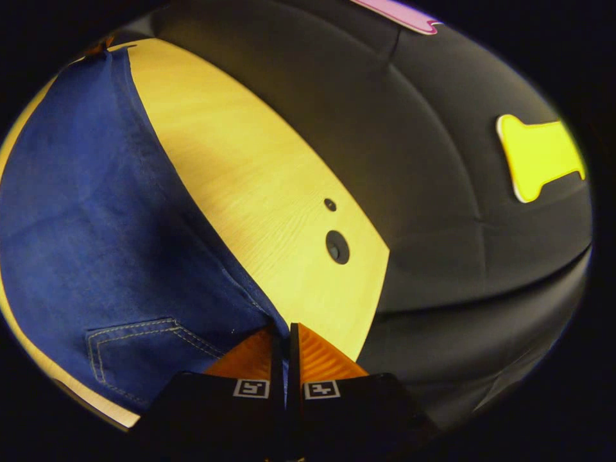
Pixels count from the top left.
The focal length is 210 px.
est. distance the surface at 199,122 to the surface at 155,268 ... 20 cm
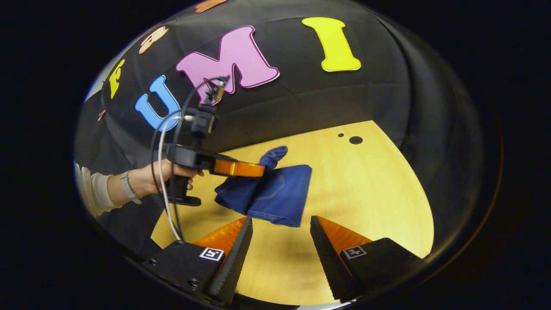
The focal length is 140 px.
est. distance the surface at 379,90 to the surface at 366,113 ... 14 cm
